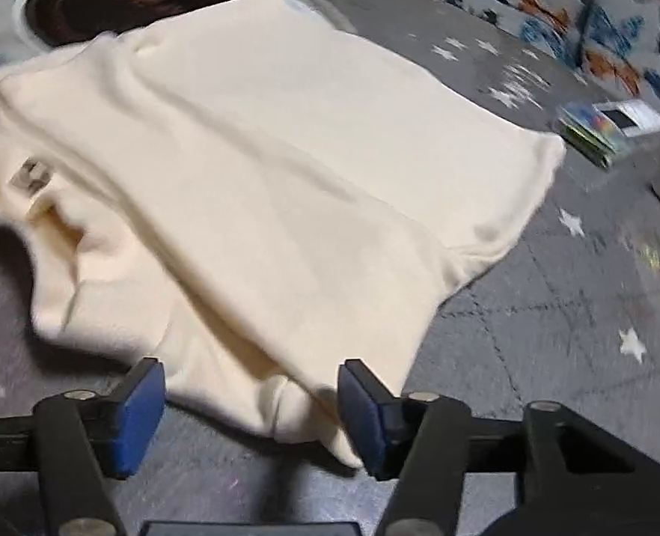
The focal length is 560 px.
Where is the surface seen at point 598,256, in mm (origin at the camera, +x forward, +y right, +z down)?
(328, 173, -5)

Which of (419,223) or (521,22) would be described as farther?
(521,22)

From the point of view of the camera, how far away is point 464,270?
24.6 centimetres

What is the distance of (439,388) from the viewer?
0.718ft

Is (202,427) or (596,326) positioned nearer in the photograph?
(202,427)

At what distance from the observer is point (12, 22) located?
1.058 feet

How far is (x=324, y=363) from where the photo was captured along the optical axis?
0.616 feet

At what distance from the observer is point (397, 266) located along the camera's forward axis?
240 millimetres

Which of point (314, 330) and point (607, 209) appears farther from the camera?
point (607, 209)

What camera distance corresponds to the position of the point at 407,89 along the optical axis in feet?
1.266

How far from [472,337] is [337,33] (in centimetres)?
29.0

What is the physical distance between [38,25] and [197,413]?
312mm

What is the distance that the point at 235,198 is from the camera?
0.775ft

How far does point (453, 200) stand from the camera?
0.984 feet

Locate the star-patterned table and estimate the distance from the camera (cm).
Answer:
(625, 317), 29.3 cm

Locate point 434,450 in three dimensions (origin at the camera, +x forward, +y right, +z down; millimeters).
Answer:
(81, 16, 28)

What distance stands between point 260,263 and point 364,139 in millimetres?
134

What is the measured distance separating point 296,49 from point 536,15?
1.687 m
